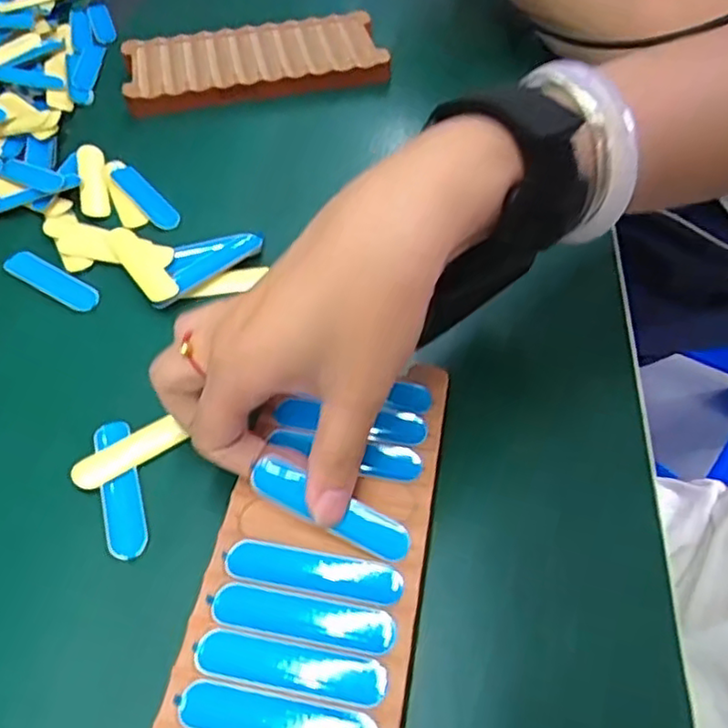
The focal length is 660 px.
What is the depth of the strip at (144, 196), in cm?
37.4
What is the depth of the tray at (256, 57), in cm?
44.5
